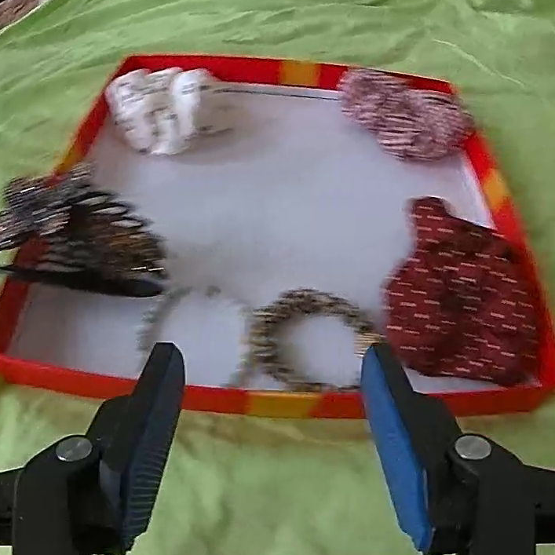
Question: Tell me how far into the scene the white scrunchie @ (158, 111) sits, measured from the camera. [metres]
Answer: ~0.288 metres.

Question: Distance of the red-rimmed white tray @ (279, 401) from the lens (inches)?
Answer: ~7.3 inches.

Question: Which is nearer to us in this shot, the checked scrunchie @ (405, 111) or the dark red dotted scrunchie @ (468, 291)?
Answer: The dark red dotted scrunchie.

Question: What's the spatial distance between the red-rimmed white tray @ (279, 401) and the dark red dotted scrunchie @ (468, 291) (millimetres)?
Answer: ~100 millimetres.

